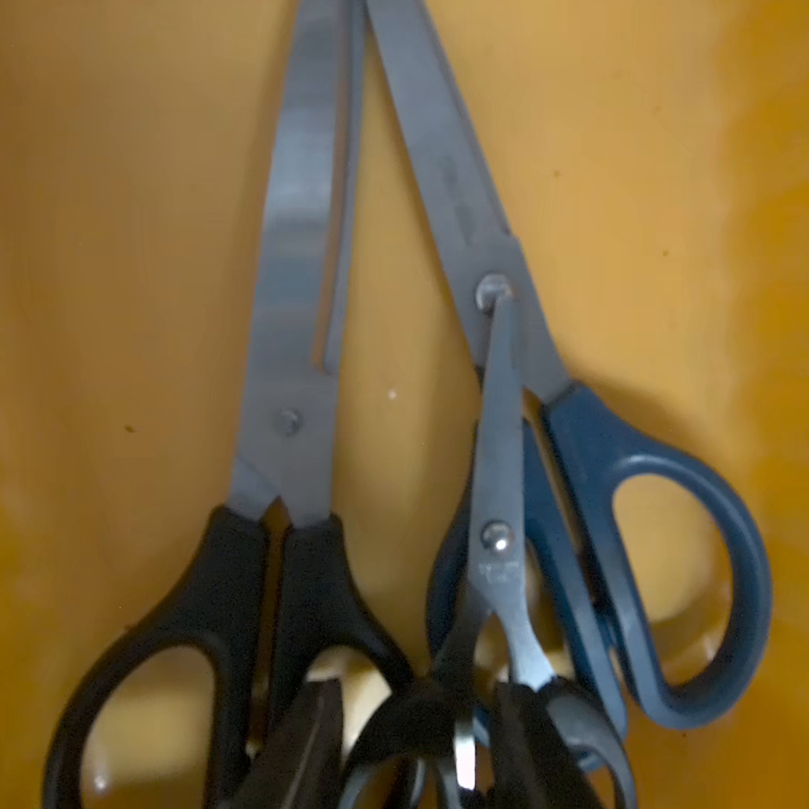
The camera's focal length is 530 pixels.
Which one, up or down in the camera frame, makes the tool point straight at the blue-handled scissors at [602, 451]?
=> up
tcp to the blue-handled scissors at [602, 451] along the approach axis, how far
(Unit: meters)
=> 0.028
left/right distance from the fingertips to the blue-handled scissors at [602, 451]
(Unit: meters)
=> right: 0.037
